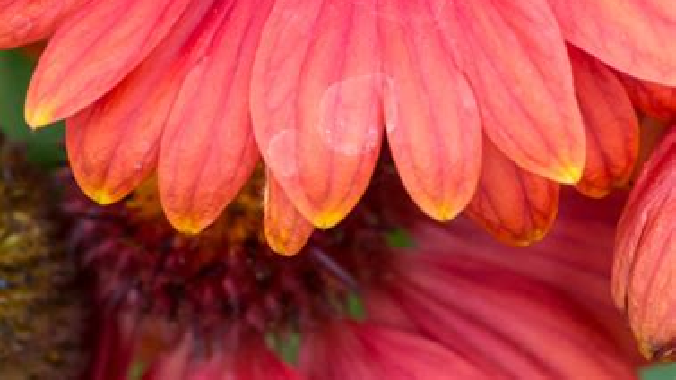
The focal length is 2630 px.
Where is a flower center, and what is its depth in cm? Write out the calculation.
Location: (230, 266)
Endpoints: (94, 273), (388, 255)
Apparent size = √((388 - 94)² + (273 - 255)²) = 295 px
Actual size ≈ 2.7 cm
Distance from the camera = focal length × actual size / apparent size = 2630 × 2.7 / 295 = 24.1 cm
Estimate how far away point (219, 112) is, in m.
0.206
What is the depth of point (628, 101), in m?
0.209
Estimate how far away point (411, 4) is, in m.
0.208
